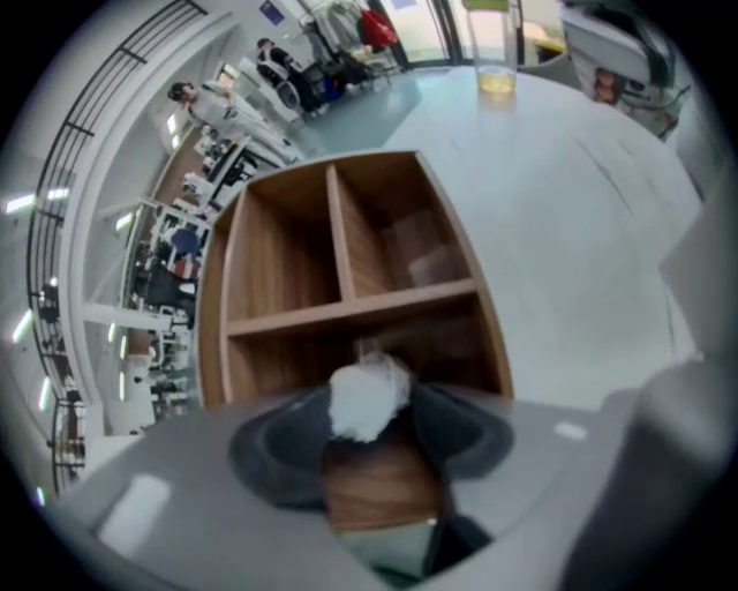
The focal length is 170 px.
**Question:** What depth does the camera see the surface at 241,154 at?
**Answer:** approximately 92.7 cm

